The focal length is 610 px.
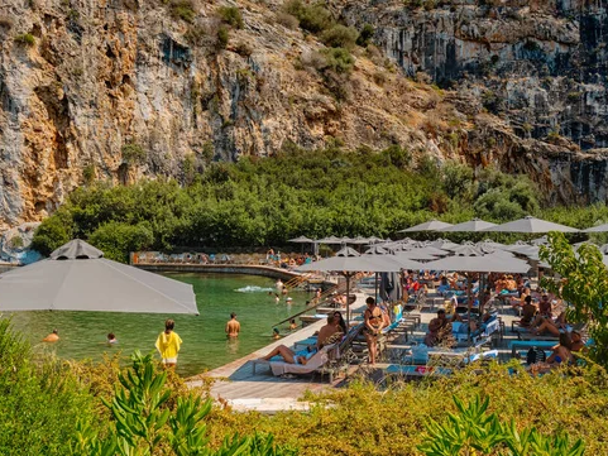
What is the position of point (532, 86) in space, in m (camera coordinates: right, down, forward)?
(20.82, -12.90, 56.44)

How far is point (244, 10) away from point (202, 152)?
52.2 ft

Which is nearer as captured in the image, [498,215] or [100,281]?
[100,281]

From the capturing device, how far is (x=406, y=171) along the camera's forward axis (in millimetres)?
49856

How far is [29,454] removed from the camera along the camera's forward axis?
9.01 ft

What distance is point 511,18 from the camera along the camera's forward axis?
58579mm

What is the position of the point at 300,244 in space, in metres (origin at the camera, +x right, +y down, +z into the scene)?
(-0.25, 1.07, 39.64)

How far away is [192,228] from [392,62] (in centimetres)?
3160

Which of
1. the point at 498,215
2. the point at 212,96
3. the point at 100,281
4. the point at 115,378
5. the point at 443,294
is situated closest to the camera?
the point at 115,378

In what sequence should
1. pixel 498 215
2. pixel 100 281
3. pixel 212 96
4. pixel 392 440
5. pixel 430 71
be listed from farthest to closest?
pixel 430 71 → pixel 212 96 → pixel 498 215 → pixel 100 281 → pixel 392 440

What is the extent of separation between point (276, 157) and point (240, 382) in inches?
1603

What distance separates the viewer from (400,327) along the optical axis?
13.6 meters

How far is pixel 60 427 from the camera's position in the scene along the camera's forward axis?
314 centimetres

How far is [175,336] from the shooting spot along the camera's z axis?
9.32m

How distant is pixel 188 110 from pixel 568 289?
4539 centimetres

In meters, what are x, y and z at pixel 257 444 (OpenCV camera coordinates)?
(-0.16, 0.75, 2.13)

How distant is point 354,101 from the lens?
180 ft

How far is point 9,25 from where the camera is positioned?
42.1 meters

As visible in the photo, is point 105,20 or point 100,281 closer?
point 100,281

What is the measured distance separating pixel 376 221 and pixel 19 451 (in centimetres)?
3561

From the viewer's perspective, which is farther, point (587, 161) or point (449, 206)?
point (587, 161)

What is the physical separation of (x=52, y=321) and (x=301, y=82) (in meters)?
39.1

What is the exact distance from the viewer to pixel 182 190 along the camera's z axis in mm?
45030
